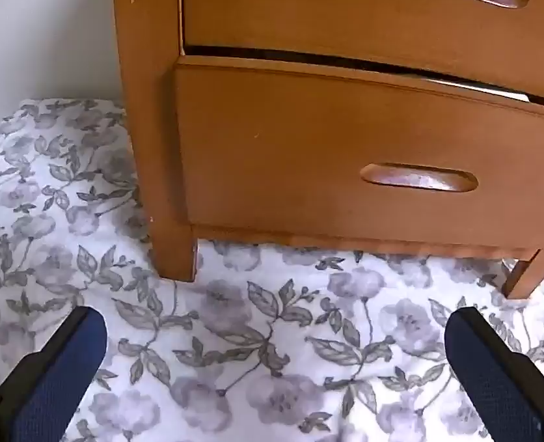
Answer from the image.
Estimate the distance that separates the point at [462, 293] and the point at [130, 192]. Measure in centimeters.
Roughly 42.9 cm in a straight line.

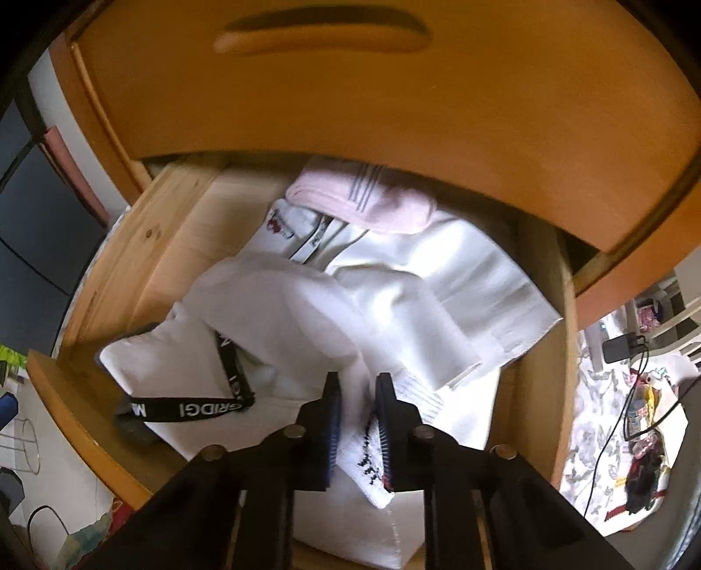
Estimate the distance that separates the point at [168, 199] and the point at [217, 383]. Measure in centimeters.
Roughly 19.6 cm in a straight line.

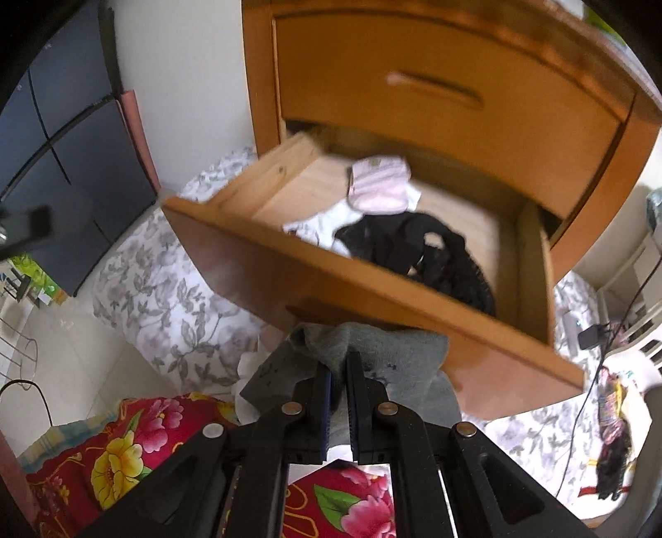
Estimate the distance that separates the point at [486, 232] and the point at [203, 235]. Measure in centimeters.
Roughly 34.4 cm in a straight line.

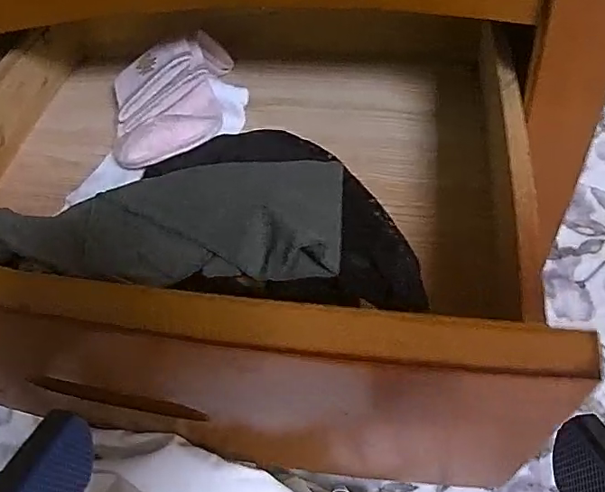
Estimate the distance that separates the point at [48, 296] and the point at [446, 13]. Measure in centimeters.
Roughly 23.2 cm in a straight line.

